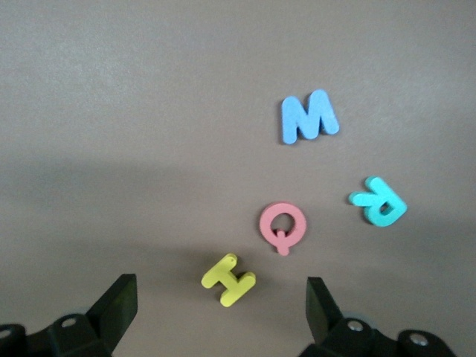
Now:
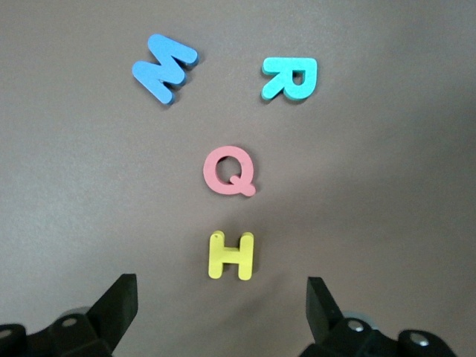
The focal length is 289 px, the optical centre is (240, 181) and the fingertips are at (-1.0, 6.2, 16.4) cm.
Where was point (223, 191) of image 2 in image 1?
[266, 235]
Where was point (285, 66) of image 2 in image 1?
[384, 194]
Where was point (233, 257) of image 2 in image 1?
[229, 283]
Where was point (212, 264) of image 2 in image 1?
[210, 275]
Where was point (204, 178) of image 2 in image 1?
[260, 215]
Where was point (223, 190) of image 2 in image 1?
[266, 235]
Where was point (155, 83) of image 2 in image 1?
[291, 123]
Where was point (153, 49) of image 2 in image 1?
[312, 99]
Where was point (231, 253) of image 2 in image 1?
[231, 279]
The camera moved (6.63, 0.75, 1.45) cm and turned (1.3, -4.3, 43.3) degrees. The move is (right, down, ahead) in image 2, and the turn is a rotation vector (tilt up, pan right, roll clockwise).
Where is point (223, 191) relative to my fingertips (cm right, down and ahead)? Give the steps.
Match in image 1: (266, 235)
Lens distortion: small
Without the rotation = (266, 235) rotated by (-1.3, 4.3, -43.3) degrees = (319, 201)
Shift in x = 319 - 223 = 96 px
Pixels from centre = 319 - 240 = 79 px
Depth = (focal length × move right - pixels from centre × move ahead) / shift = (289 × 6.63 - 79 × 1.45) / 96 = (1916.07 - 114.55) / 96 = 1801.52 / 96 = 18.8 cm
Right of the camera = (x - centre x) × depth / focal length = (223 - 240) × 18.8 / 289 = -1.1 cm
Down from the camera = (y - centre y) × depth / focal length = (191 - 181) × 18.8 / 289 = 0.7 cm
From the fingertips = (right, down, depth) - fingertips = (-1.1, 0.7, 18.8) - (-1.0, 6.2, 16.4) = (-0.1, -5.5, 2.4) cm
Between the fingers? no
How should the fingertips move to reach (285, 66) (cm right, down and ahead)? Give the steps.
Match in image 1: (384, 194)
Lens distortion: small
Without the rotation = (384, 194) rotated by (-1.3, 4.3, -43.3) degrees = (380, 87)
Shift in x = 380 - 285 = 95 px
Pixels from centre = 380 - 240 = 140 px
Depth = (focal length × move right - pixels from centre × move ahead) / shift = (289 × 6.63 - 140 × 1.45) / 95 = (1916.07 - 203) / 95 = 1713.07 / 95 = 18.0 cm
Right of the camera = (x - centre x) × depth / focal length = (285 - 240) × 18.0 / 289 = 2.8 cm
Down from the camera = (y - centre y) × depth / focal length = (66 - 181) × 18.0 / 289 = -7.2 cm
From the fingertips = (right, down, depth) - fingertips = (2.8, -7.2, 18.0) - (-1.0, 6.2, 16.4) = (3.8, -13.4, 1.6) cm
Between the fingers? no
